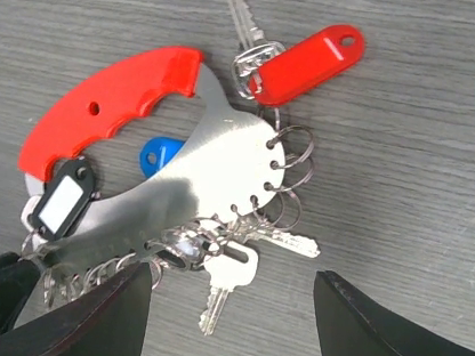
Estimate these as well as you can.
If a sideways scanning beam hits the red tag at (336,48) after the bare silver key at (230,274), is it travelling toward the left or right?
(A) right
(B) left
(A)
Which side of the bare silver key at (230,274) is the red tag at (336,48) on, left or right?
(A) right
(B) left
(A)
